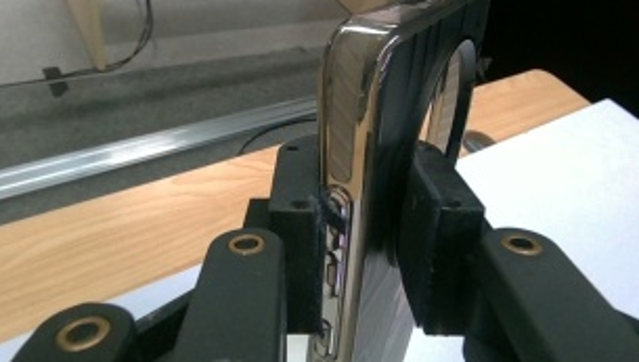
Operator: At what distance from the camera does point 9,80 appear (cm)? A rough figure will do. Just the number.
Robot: 138
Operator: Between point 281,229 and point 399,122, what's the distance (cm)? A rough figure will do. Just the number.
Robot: 3
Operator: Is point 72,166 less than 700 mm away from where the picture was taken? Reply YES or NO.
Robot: NO.
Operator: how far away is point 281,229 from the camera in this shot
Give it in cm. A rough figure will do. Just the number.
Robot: 8
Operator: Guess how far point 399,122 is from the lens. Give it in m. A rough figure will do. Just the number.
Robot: 0.08
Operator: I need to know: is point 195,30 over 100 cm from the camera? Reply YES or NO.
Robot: YES.
